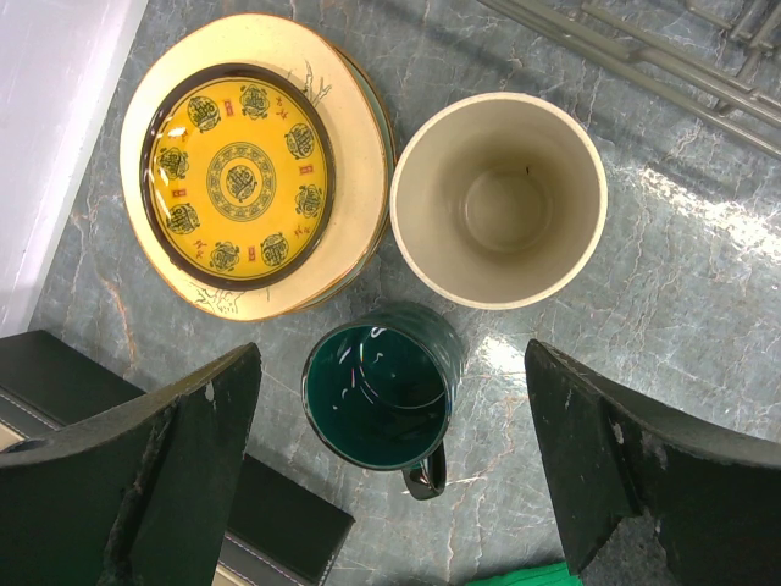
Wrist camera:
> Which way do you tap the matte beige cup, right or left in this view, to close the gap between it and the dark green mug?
Left
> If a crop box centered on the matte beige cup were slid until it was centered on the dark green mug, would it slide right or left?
Left
